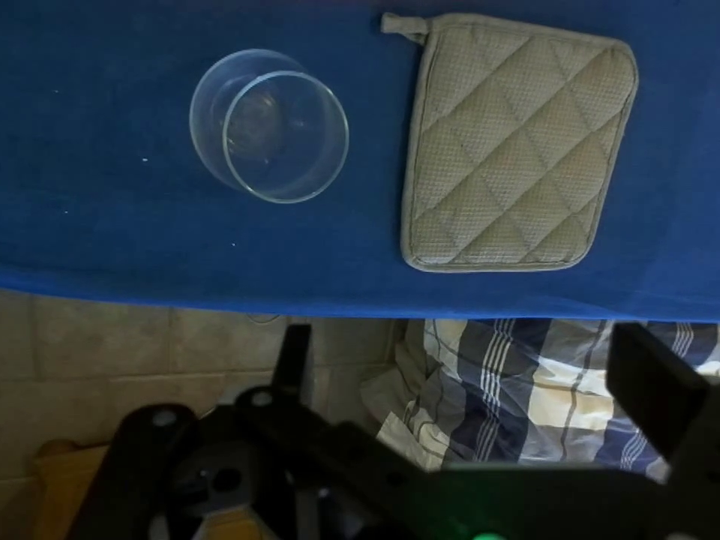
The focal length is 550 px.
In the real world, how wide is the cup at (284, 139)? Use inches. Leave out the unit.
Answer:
4.1
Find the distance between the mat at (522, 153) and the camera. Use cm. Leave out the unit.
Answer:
46.8
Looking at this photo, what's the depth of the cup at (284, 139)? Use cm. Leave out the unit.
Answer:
39.7
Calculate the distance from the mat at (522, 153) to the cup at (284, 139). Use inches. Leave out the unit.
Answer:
8.1
